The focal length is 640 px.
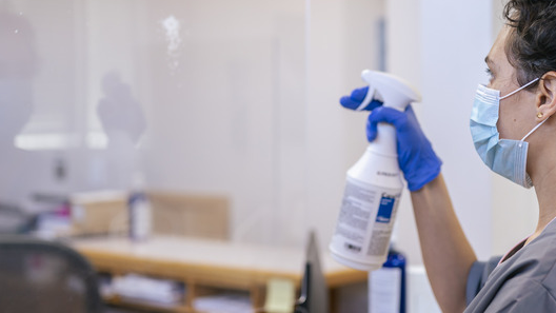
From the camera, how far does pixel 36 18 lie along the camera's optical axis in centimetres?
184

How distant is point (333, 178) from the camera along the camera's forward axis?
265 cm

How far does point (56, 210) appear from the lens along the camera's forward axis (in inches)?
120

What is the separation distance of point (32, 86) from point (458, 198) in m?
1.31

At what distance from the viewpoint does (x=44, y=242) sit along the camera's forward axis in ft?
5.71

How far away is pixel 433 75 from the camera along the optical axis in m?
1.42

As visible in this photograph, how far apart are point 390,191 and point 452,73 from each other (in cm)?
45

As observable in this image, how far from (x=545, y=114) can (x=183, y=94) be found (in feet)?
5.88

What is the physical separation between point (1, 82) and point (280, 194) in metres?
1.04

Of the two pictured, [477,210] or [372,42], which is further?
[372,42]

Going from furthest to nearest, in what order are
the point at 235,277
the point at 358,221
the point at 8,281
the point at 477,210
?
the point at 235,277 → the point at 8,281 → the point at 477,210 → the point at 358,221

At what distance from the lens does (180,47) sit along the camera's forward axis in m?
1.61

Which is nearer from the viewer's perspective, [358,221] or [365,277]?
[358,221]

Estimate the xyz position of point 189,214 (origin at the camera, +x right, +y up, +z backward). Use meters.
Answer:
(-0.39, -0.26, -2.84)

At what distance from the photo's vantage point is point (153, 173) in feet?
9.54

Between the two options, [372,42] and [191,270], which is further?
[372,42]

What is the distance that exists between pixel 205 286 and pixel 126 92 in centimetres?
94

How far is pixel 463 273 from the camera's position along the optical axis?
44.3 inches

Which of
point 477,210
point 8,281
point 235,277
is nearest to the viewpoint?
point 477,210

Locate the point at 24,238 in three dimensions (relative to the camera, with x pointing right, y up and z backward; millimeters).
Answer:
(-704, -229, -1812)

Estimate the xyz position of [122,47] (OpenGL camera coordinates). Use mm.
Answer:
(-637, 446, -2641)

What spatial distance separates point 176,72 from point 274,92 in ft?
1.81

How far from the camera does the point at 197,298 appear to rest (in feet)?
7.69
